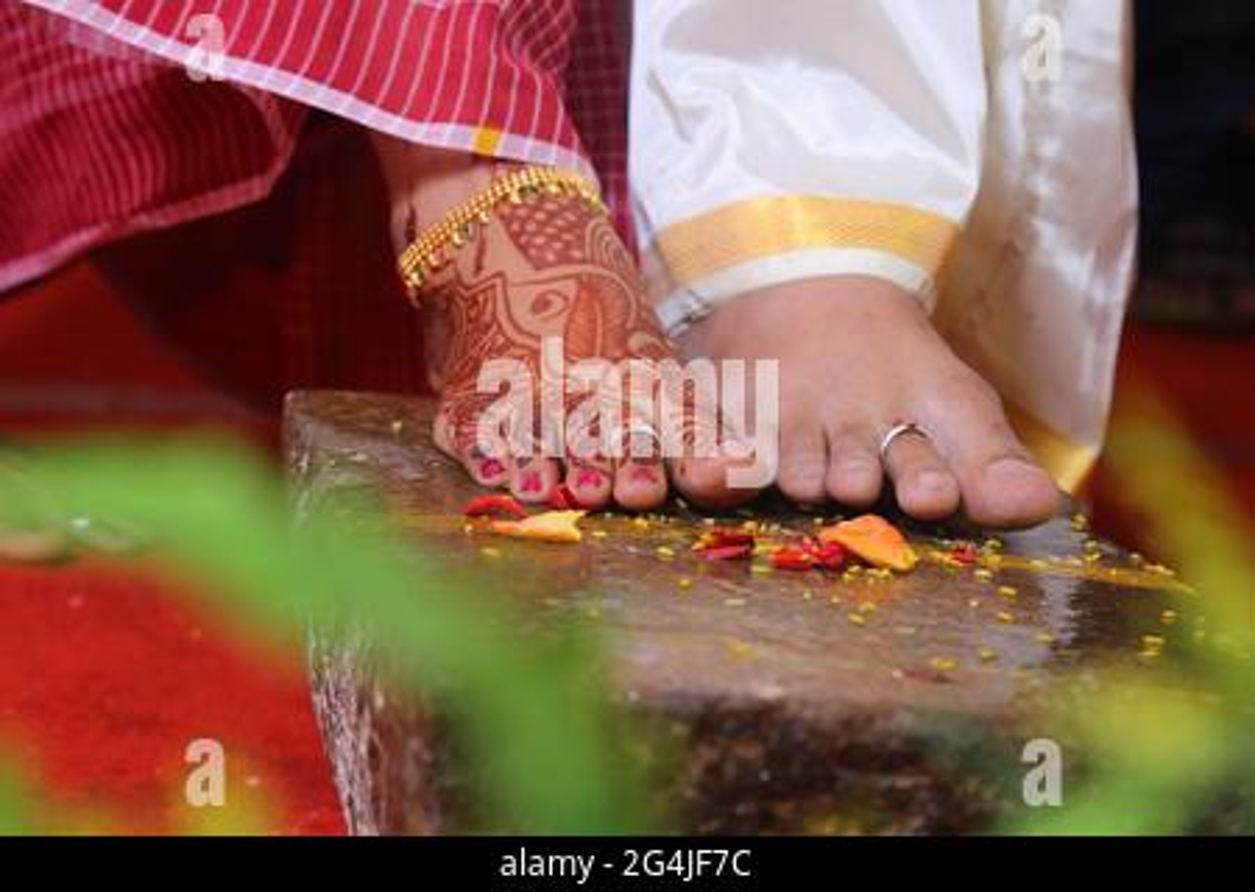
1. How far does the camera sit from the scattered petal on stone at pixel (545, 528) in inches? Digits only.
38.0
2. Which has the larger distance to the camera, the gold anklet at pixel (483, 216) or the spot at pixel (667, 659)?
gold anklet at pixel (483, 216)
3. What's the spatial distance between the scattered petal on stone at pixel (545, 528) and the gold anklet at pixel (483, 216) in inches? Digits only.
7.6
